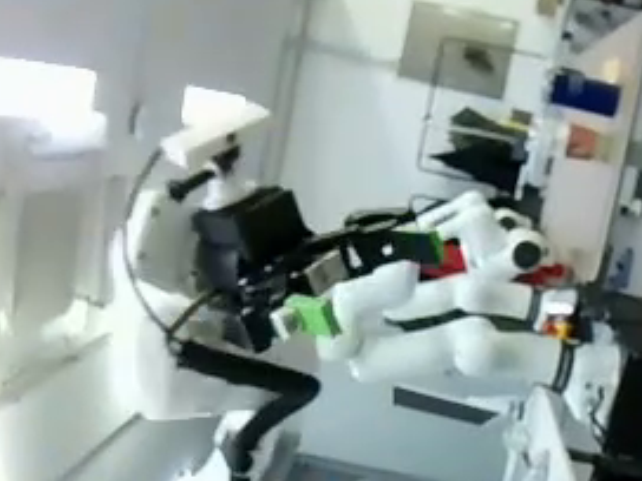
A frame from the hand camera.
A string stretched from the point at (289, 154) to the point at (53, 333) would measure 9.6 ft.
The direct distance between the point at (79, 156) and the point at (274, 17) works out to 7.3 ft.
The camera is separated from the point at (48, 192) by 10.3 ft.
